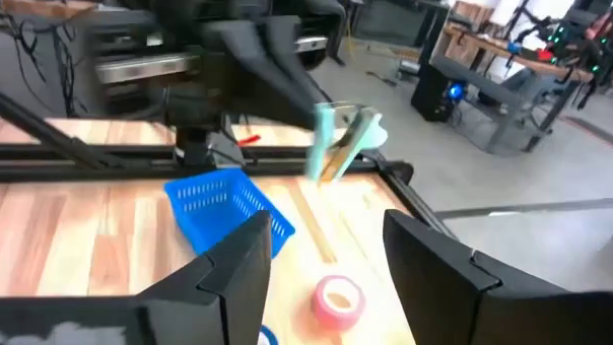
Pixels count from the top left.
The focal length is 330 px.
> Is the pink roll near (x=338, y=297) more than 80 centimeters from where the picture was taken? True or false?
false
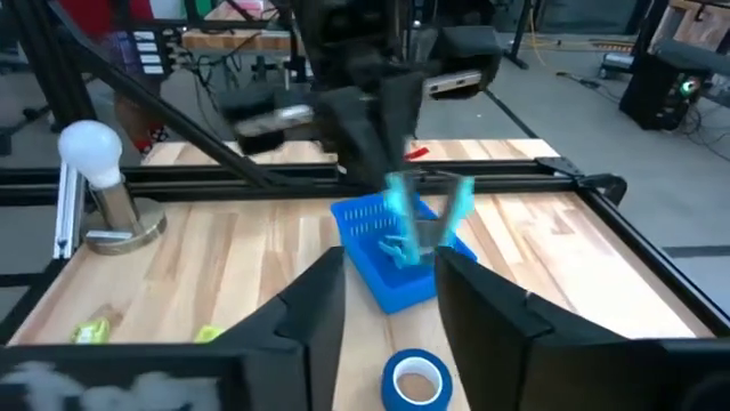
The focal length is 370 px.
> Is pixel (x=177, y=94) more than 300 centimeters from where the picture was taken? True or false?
false
